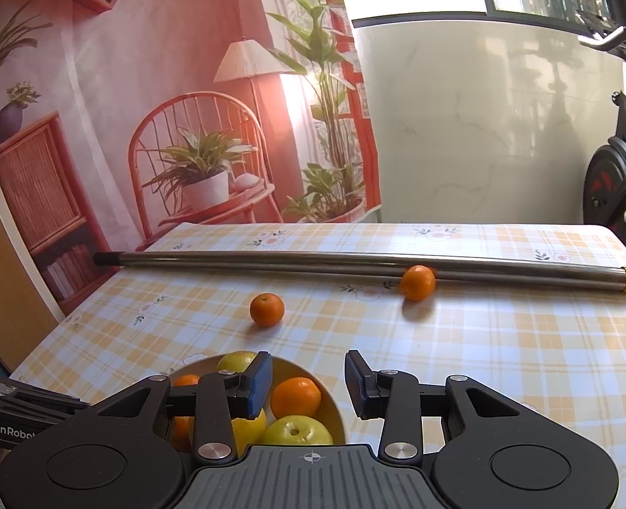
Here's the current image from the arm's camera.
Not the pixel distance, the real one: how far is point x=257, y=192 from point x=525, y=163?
Somewhere around 1.138 m.
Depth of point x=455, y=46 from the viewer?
Estimated at 1.005 m.
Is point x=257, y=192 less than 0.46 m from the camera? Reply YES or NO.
NO.
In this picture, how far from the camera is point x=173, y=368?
Estimated at 0.304 m.
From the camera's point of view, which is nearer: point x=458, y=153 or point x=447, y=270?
Pretty sure it's point x=447, y=270.
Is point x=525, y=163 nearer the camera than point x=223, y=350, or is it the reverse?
It's point x=223, y=350.
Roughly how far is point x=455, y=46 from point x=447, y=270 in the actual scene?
I'd say 1.195 m.
